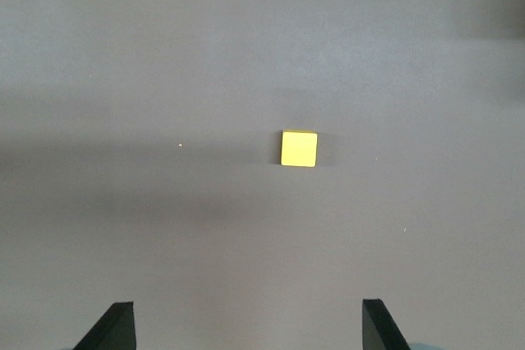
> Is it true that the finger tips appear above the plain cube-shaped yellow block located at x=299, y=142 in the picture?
no
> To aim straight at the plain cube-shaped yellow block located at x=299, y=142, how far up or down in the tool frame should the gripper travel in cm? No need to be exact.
5 cm up
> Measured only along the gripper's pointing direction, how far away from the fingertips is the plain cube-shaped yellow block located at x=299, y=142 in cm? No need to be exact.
about 41 cm
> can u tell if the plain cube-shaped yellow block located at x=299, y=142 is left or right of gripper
right
